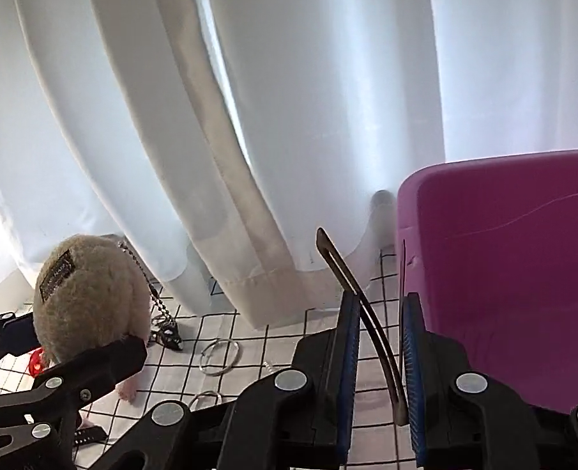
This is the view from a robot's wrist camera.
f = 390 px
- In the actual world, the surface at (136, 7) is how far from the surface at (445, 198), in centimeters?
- about 30.5 cm
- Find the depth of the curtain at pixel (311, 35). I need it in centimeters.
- about 29.7 cm
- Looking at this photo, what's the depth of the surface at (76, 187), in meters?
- about 0.531 m
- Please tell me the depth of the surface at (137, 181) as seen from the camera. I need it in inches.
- about 16.8 in
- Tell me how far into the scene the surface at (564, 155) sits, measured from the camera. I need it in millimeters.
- about 259 mm
